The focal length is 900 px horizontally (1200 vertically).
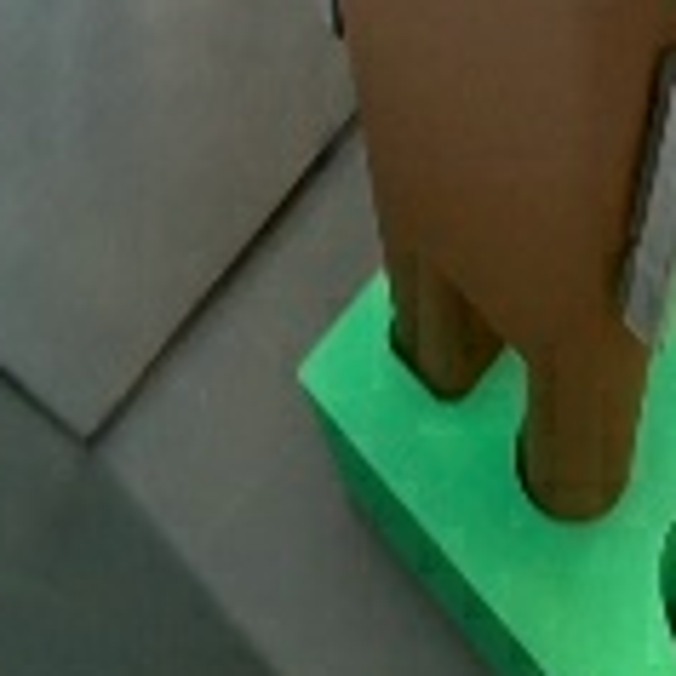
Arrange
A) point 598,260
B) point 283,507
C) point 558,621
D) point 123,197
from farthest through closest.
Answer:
point 123,197 > point 283,507 > point 558,621 > point 598,260

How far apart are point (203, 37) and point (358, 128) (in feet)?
0.199

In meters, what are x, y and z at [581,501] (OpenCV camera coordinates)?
(0.052, 0.026, 0.187)

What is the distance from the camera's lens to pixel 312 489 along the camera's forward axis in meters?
0.272

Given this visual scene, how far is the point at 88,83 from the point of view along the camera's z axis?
28.9 centimetres

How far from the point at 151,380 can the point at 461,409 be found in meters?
0.127

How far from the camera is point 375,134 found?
172mm

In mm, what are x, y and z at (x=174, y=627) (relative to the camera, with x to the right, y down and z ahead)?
(-40, 54, 230)

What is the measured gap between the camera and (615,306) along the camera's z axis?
145 mm

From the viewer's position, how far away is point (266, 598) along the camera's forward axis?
26.2 cm

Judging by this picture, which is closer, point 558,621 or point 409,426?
point 558,621

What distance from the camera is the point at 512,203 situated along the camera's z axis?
0.143m

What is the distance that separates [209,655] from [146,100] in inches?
5.40

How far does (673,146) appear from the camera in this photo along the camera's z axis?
4.42 inches

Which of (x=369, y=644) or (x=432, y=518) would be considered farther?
(x=369, y=644)

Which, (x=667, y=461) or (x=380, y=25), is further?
(x=667, y=461)

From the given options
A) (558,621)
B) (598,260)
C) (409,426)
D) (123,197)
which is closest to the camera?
(598,260)

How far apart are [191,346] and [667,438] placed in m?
0.164

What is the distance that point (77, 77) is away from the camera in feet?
0.946

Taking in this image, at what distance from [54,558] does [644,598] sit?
0.427ft

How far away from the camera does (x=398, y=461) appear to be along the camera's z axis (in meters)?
0.211

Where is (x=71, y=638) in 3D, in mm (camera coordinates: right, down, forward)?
(-52, 45, 186)
